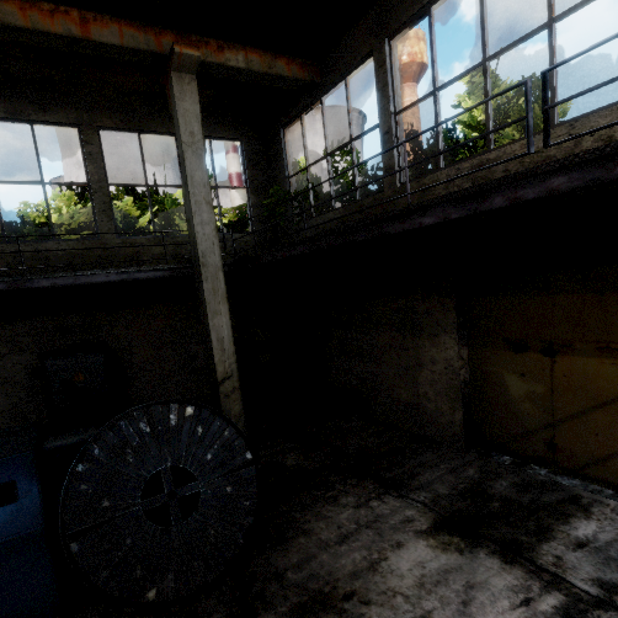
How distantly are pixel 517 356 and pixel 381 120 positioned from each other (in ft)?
16.7

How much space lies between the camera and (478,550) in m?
4.50

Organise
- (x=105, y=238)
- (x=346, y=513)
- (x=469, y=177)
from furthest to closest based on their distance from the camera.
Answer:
(x=105, y=238), (x=469, y=177), (x=346, y=513)

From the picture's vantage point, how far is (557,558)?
4.26 meters

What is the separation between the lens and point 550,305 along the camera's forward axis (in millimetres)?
5941

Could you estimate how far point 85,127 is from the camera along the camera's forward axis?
9.47 metres

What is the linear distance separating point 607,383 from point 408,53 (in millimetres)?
76919

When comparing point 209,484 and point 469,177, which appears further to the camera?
point 469,177

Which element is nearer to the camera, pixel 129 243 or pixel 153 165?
pixel 129 243

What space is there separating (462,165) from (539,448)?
4744 millimetres

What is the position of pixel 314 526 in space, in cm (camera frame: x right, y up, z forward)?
(8, -306, 531)

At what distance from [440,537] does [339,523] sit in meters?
1.34

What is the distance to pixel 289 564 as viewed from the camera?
460cm

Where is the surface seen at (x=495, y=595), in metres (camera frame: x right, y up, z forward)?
(1.91, -2.93, 3.85)

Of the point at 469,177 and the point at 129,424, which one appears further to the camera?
the point at 469,177

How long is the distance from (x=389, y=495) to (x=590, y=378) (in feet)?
10.9

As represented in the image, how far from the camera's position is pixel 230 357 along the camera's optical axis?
813 centimetres

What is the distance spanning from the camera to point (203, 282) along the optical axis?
309 inches

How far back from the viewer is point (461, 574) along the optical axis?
4170mm

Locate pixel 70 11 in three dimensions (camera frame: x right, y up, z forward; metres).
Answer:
(-3.91, 4.84, 6.77)

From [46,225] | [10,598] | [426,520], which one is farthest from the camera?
[46,225]

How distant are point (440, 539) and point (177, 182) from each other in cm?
8412

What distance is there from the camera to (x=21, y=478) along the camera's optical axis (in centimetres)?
423
